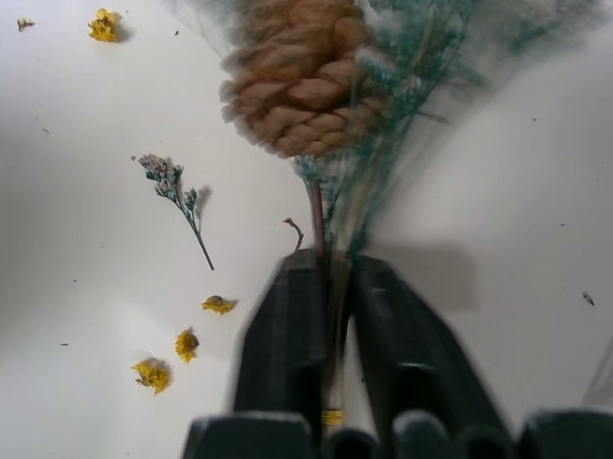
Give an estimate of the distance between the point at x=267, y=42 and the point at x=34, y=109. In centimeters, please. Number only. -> 8.8
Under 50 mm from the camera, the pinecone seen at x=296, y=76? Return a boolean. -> false
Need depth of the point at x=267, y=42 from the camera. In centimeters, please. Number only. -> 8.8
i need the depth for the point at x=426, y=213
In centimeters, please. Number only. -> 11.0
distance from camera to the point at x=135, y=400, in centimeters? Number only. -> 11.6
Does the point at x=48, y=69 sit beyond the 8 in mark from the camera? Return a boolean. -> false
